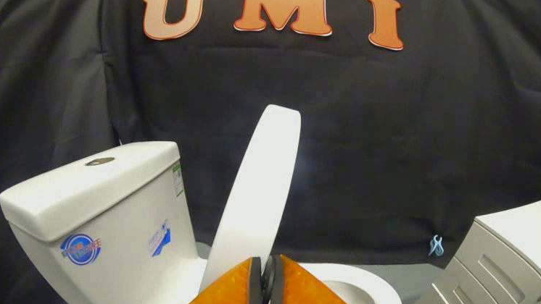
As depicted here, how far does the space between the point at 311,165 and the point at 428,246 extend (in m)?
0.99

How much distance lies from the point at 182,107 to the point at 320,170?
0.71m

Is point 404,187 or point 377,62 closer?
point 377,62

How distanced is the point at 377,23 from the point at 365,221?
1.14m

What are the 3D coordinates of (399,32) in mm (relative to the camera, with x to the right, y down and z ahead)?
(602, -646, 852)

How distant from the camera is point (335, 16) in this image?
858 millimetres

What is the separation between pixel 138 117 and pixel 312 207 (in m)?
1.01

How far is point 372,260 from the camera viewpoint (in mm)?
1161

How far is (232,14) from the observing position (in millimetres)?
878

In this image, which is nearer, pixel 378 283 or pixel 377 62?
pixel 378 283

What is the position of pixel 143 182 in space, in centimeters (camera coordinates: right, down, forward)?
(-18.6, 4.8, 31.0)

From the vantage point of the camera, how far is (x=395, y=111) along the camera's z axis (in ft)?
3.15

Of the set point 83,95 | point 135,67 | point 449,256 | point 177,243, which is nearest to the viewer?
point 177,243

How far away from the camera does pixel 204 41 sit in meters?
0.92

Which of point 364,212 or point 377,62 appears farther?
point 364,212

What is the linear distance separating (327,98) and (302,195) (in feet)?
1.73

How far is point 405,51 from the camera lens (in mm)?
876

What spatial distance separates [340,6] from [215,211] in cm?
131.5

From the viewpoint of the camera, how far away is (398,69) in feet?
2.97

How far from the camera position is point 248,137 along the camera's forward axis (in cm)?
104.3

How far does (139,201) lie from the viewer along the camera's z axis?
12.11 inches

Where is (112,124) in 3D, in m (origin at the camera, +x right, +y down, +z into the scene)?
(-0.804, -0.172, 1.014)

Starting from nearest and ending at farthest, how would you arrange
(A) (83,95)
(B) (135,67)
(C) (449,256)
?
(A) (83,95) < (B) (135,67) < (C) (449,256)
